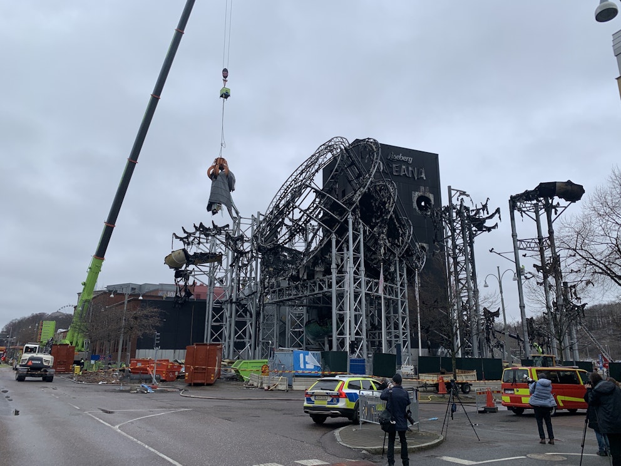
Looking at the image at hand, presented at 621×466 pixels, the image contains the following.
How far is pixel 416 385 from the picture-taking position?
1211 inches

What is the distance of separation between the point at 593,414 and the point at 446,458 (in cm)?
297

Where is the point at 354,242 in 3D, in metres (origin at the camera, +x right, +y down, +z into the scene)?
(3.45, 0.76, 36.47)

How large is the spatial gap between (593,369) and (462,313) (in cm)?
929

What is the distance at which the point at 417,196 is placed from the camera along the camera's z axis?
190 feet

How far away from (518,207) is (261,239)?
2069 cm

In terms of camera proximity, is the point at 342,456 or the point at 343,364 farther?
the point at 343,364

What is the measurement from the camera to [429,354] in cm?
5025

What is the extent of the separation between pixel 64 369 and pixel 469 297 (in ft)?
131

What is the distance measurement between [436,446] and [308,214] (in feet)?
83.6

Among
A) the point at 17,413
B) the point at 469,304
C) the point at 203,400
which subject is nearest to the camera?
the point at 17,413

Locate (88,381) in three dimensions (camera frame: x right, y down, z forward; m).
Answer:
(-16.91, 11.33, 35.50)

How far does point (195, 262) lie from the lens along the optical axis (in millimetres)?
48812

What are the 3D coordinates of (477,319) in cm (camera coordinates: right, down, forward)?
(1386, 718, 3856)

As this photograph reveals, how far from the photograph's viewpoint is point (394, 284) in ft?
132

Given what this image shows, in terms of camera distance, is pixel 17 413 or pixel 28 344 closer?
pixel 17 413

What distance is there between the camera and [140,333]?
159 feet

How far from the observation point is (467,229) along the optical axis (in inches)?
1743

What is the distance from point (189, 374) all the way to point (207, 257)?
18346 mm

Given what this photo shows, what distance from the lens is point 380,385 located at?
12789mm

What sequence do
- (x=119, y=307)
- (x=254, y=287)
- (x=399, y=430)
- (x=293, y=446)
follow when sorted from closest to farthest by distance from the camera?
(x=399, y=430) → (x=293, y=446) → (x=254, y=287) → (x=119, y=307)

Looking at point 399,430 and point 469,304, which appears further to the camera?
point 469,304

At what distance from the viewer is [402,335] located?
42375 millimetres
